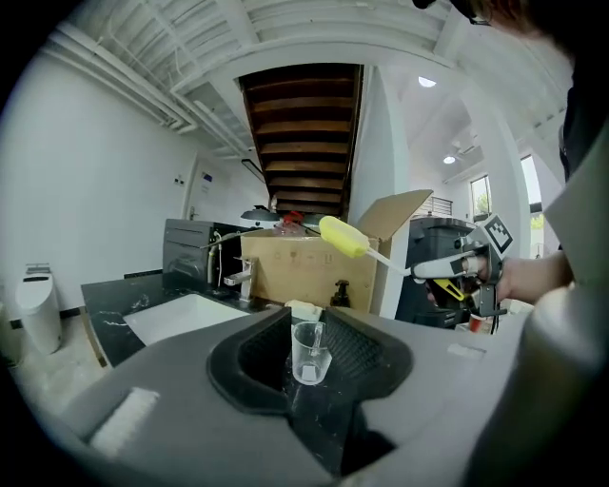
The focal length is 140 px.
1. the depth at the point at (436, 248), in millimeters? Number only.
666
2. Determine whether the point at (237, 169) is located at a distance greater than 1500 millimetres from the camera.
Yes.
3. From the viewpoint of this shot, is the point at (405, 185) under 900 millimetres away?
Yes.
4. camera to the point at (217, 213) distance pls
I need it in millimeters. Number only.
2706
